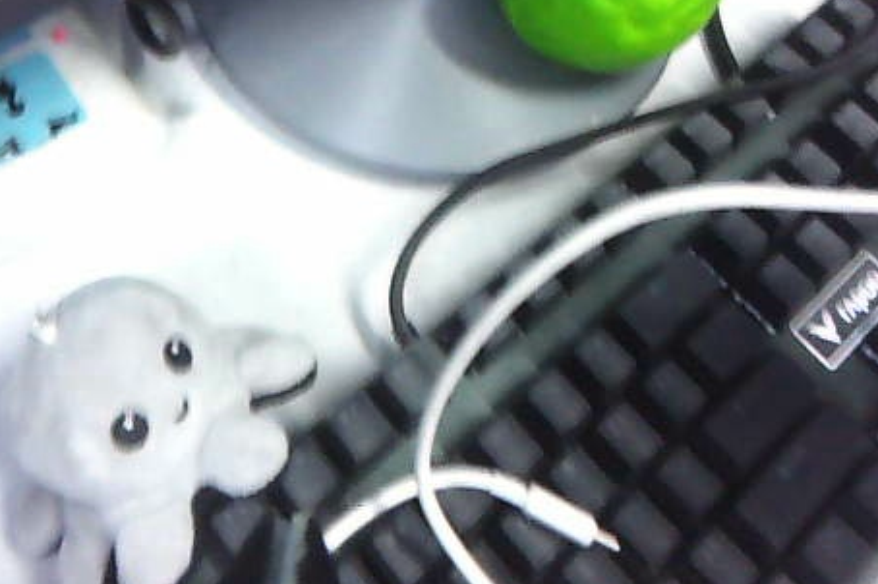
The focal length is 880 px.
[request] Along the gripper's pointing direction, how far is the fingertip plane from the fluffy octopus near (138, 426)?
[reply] 0.089 m
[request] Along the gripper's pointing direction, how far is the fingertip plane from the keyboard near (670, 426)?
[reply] 0.118 m
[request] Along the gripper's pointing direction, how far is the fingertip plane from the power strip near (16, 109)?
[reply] 0.192 m
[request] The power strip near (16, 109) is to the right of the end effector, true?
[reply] no
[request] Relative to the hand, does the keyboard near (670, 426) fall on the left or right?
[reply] right
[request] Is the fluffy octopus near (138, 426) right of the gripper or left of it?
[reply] left
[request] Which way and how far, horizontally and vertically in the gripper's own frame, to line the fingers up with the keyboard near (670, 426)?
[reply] 0.091 m to the right; 0.102 m down
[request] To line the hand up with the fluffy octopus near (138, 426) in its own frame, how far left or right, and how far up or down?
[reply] 0.048 m to the left; 0.074 m down
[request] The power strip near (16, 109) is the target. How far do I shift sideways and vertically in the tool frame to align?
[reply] 0.107 m to the left; 0.039 m down
